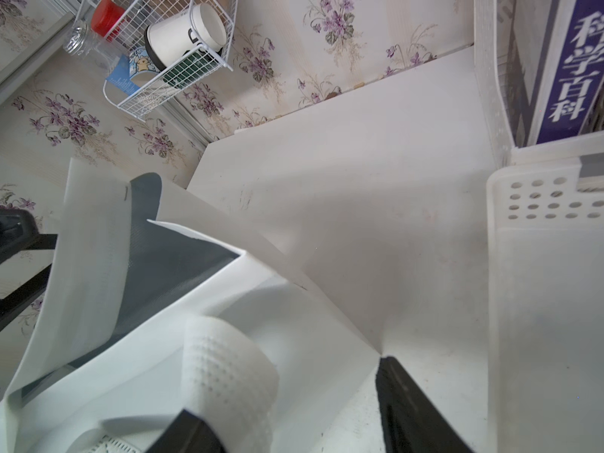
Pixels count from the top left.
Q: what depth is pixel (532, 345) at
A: 228 mm, roughly.
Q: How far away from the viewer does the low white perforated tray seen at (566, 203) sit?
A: 240 mm or so.
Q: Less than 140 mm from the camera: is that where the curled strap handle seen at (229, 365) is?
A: yes
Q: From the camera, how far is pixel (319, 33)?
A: Pixel (319, 33) sits about 534 mm away.
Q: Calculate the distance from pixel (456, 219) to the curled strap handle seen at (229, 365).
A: Just about 328 mm.
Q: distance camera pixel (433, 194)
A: Looks like 349 mm.
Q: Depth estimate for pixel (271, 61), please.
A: It's about 604 mm away.
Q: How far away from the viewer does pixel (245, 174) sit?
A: Approximately 626 mm.
